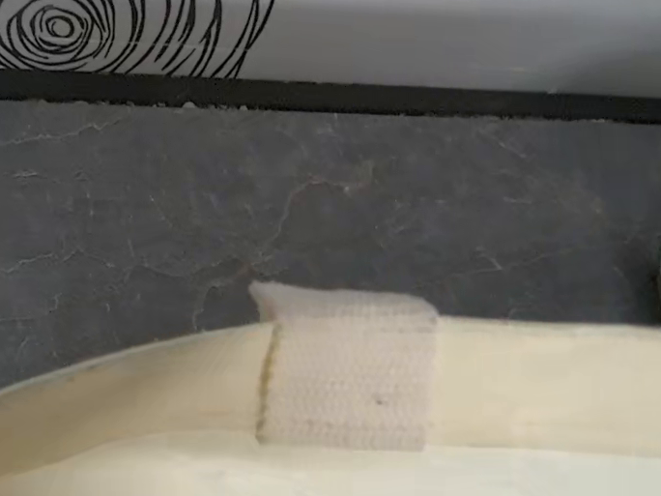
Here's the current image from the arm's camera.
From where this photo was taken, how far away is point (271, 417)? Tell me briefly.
The scene depth at point (271, 417) is 15.0 cm.
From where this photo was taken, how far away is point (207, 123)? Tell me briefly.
The scene depth at point (207, 123) is 46.6 cm.
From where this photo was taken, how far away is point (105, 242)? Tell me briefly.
The scene depth at point (105, 242) is 40.2 cm.
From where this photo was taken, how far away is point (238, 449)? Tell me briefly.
The scene depth at point (238, 449) is 14.9 cm.
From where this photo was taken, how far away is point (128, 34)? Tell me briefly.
The scene depth at point (128, 34) is 44.8 cm.
